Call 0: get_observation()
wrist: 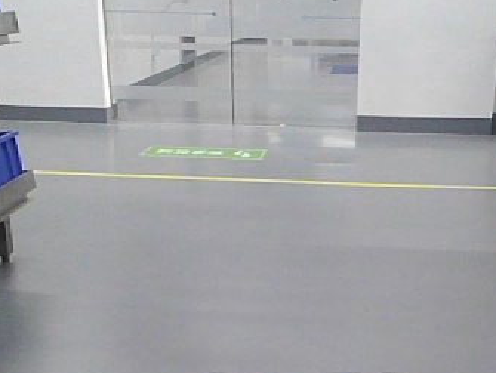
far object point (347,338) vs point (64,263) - Point (64,263).
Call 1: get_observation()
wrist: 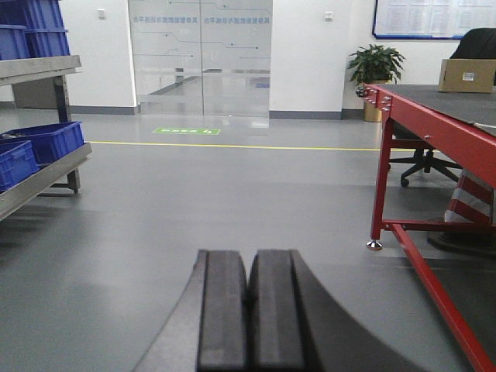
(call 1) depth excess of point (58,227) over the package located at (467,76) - 0.3 m.
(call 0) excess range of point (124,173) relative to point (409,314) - 1.8 m.
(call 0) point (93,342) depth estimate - 2.2 m.
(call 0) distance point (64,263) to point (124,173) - 1.3 m.
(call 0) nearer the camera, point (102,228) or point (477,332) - Point (477,332).
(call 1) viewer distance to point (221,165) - 3.0 m.
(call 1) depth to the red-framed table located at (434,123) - 1.3 m.
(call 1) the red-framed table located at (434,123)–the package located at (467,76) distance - 0.7 m.
